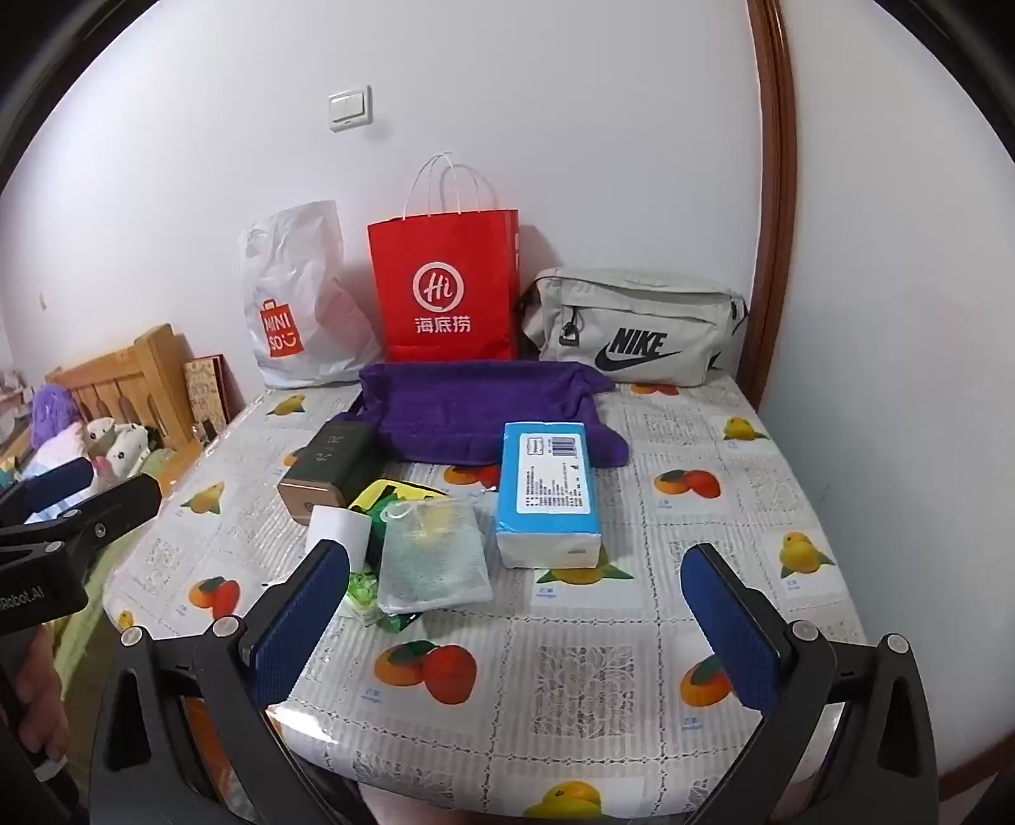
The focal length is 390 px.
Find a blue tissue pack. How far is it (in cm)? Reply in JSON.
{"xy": [547, 516], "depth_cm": 32.9}
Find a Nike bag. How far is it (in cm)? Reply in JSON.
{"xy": [646, 327], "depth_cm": 58.2}
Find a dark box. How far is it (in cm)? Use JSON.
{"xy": [347, 456], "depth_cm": 39.3}
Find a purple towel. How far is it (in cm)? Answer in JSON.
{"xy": [435, 414], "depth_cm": 56.2}
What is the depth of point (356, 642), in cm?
28.1
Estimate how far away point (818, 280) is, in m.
0.490
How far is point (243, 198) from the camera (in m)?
0.593
